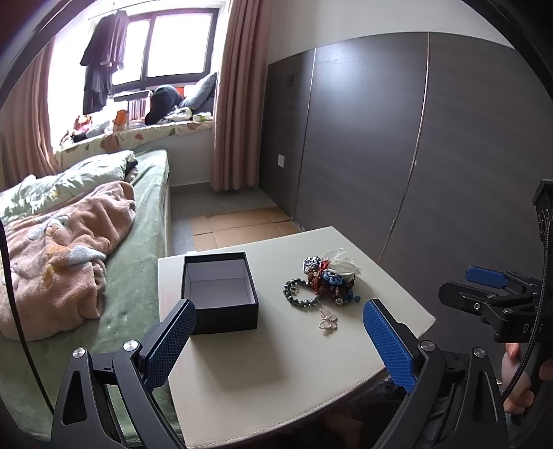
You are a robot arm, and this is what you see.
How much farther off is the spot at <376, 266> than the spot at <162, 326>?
Looks like 347 millimetres.
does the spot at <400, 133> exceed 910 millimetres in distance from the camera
No.
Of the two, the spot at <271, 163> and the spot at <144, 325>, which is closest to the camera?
The spot at <144, 325> is nearer.
